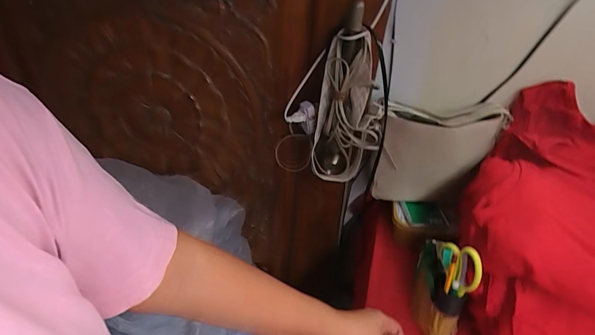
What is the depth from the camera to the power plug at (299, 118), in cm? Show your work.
Edge pixels: (286, 115), (313, 132)
Physical size across the line of sight ~ 6.6 cm
Size in pixels = sqrt((313 - 286)**2 + (132 - 115)**2) = 32 px
Focal length ~ 350 px
Depth = focal length * physical size / size in pixels = 350 * 6.6 / 32 = 72.2 cm
